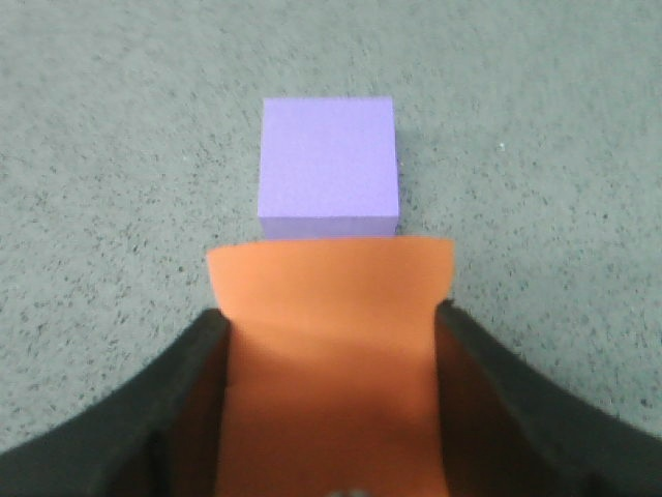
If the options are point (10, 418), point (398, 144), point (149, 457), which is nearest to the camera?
point (149, 457)

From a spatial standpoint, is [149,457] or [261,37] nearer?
[149,457]

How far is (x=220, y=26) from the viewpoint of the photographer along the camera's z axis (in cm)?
33.4

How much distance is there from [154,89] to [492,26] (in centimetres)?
21.9

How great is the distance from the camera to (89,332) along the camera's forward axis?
0.837 ft

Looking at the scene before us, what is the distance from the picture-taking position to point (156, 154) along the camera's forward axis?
0.970 ft

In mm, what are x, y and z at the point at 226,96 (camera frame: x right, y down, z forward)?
(-65, -79, 312)

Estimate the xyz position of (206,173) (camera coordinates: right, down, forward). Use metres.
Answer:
(-0.072, -0.030, 0.290)

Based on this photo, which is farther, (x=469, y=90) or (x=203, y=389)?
(x=469, y=90)

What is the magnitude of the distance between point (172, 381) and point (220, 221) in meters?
0.199

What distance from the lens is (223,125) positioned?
30.3 centimetres

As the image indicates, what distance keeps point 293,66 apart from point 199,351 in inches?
10.08

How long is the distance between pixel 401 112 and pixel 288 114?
0.095m

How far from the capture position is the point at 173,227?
27.7 cm

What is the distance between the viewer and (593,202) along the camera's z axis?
0.280 meters

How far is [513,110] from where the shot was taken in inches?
11.99

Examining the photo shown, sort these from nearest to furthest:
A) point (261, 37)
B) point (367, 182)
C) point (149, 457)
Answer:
point (149, 457) < point (367, 182) < point (261, 37)

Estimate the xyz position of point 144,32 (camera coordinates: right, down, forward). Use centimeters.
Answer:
(-12.2, -12.6, 33.3)

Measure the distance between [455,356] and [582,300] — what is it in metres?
0.188

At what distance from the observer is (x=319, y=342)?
0.357ft

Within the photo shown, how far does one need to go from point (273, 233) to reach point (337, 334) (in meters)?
0.125

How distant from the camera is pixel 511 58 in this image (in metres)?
0.320

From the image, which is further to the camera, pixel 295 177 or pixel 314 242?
pixel 295 177
